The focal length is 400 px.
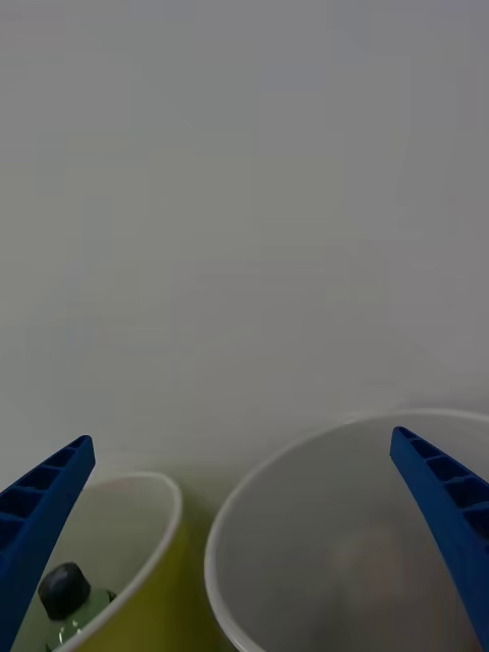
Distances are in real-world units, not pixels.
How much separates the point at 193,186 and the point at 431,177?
169mm

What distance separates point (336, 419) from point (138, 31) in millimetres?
329

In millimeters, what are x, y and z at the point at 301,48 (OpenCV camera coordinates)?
(40, -190, 270)

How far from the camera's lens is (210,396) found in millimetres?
327

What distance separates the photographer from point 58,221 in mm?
345

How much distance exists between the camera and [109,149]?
32.0 cm

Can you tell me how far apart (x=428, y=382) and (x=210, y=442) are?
179mm

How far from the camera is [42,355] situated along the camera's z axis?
373mm

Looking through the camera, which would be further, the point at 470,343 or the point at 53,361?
the point at 53,361

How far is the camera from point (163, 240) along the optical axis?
321 millimetres

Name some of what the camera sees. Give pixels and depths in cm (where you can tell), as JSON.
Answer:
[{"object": "gray bin", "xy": [307, 530]}, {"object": "light green bin", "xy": [169, 580], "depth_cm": 25.6}]

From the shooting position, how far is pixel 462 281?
262 mm

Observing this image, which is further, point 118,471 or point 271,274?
point 118,471

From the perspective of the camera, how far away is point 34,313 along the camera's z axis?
0.367 meters

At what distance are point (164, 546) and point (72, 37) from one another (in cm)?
38.4

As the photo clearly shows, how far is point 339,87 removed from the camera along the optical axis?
268 millimetres

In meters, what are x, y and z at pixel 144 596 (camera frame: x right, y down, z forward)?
(-0.059, 0.162, 0.237)

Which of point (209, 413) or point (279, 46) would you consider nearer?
point (279, 46)
